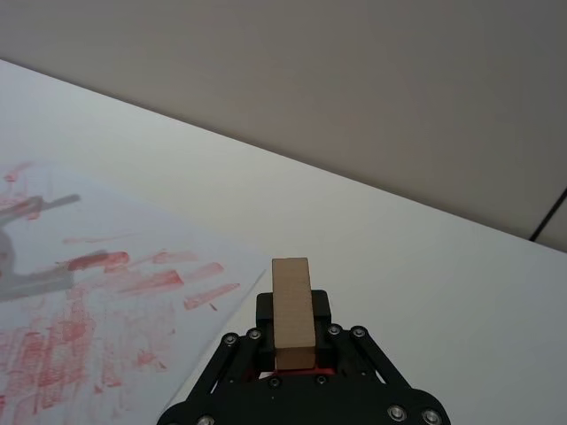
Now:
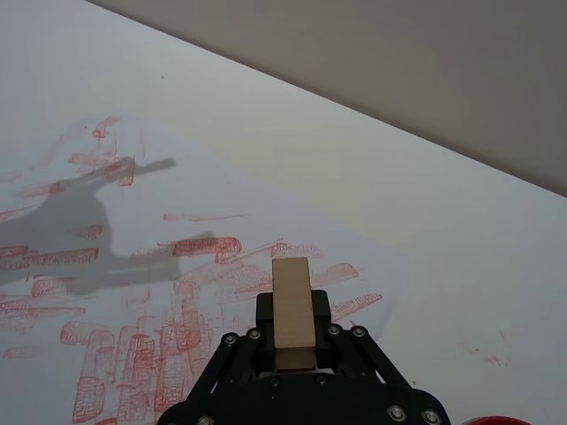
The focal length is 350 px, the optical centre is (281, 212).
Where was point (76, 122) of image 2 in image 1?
out of view
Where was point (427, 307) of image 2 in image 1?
hidden
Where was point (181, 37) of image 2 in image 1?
[97, 89]
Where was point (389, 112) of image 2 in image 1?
[270, 141]
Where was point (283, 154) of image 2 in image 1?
[176, 182]
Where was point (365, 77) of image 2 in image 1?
[246, 114]
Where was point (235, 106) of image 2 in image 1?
[138, 146]
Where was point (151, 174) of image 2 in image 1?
[56, 208]
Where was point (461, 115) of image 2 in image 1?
[320, 139]
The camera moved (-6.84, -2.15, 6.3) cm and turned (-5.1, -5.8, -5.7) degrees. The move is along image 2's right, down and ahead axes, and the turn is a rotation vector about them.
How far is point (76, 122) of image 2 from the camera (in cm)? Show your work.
Same point in image 1: out of view, so can't triangulate
Depth ≈ 30.5 cm
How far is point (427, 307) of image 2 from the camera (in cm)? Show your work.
Same point in image 1: hidden, so can't triangulate
Depth ≈ 21.4 cm
